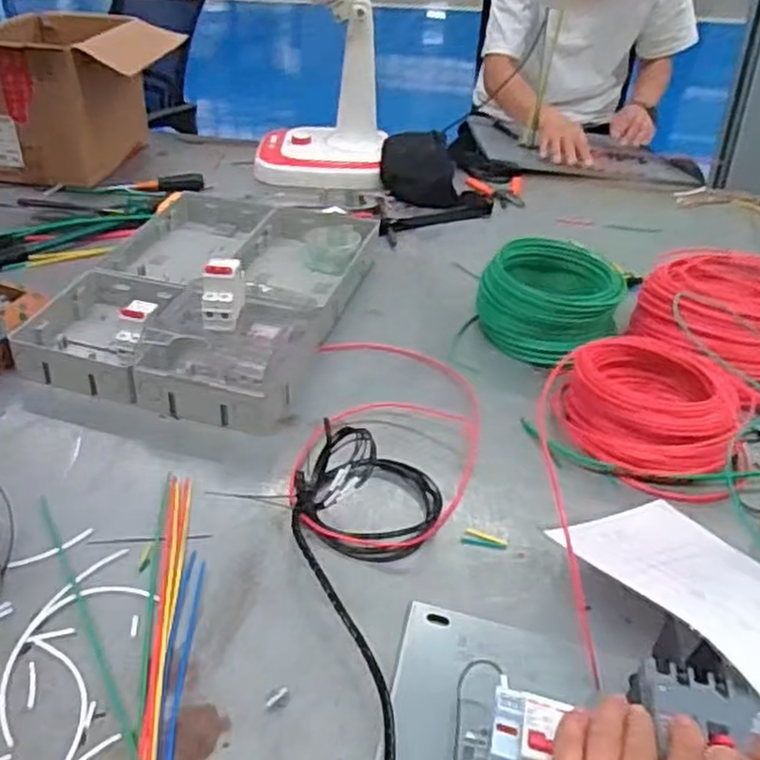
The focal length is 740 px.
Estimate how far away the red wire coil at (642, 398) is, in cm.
83.4
